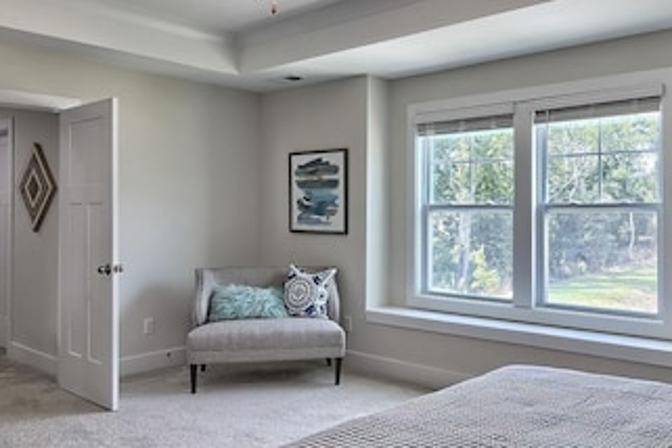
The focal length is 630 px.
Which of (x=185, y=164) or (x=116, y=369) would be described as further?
(x=185, y=164)

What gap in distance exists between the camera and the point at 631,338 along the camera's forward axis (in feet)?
12.3

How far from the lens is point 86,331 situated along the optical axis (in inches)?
172

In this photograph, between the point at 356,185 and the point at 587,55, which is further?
the point at 356,185

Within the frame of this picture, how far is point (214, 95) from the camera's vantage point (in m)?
5.48

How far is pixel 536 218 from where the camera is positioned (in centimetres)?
427

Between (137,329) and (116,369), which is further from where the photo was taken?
(137,329)

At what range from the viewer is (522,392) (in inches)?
82.8

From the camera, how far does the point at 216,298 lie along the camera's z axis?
187 inches

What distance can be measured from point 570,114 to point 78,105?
3.41 metres

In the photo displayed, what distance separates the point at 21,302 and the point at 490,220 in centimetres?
396

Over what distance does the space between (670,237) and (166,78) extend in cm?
392

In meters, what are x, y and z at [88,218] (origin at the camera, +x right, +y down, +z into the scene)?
(-1.66, -0.04, 4.40)

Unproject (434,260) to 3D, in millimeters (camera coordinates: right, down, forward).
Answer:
(796, 287, 4929)

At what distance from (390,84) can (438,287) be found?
1.69 m

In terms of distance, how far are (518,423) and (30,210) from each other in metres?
4.78

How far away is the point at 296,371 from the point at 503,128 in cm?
243

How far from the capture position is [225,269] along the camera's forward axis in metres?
5.07

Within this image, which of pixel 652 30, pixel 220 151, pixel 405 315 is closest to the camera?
pixel 652 30

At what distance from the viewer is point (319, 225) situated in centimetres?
529

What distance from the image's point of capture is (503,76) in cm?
438

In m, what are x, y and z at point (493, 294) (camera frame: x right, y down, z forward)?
(1.17, 0.51, 4.56)

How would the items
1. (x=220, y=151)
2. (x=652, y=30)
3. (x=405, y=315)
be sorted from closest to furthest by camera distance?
(x=652, y=30), (x=405, y=315), (x=220, y=151)
